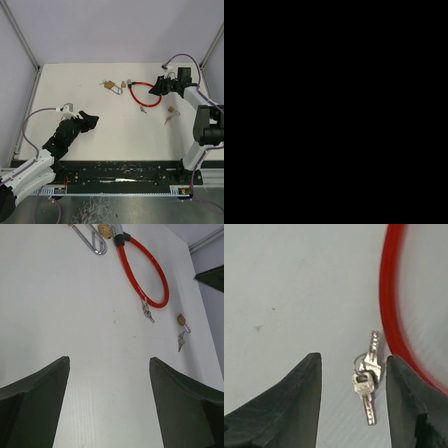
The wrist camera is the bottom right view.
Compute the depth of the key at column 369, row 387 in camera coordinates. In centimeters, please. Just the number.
27.4
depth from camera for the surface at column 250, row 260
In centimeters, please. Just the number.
34.9
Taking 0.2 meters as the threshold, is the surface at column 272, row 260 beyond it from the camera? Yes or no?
yes
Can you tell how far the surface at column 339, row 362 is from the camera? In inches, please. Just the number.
11.5
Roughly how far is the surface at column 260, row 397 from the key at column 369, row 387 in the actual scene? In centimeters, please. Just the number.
18.1
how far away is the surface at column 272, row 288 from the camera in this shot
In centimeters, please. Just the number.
33.3
